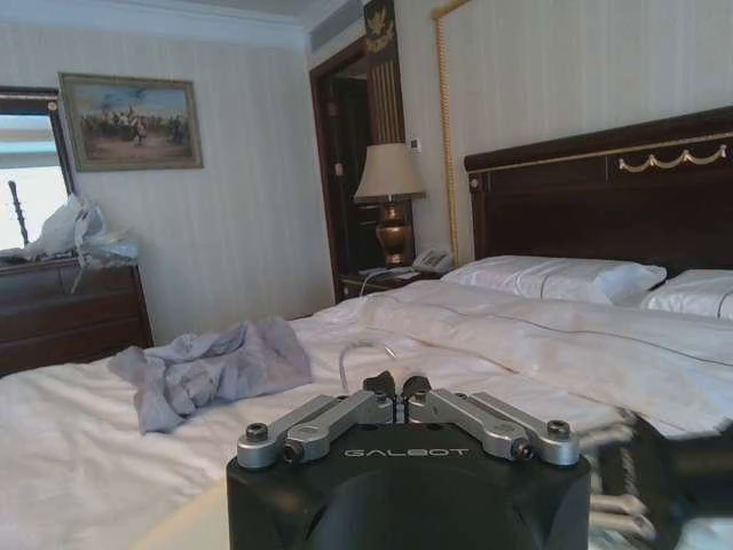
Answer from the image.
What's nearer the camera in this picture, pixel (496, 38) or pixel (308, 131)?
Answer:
pixel (496, 38)
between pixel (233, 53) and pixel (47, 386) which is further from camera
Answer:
pixel (233, 53)
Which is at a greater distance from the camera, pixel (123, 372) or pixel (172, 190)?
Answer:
pixel (172, 190)
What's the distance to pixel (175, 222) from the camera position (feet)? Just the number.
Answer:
10.3
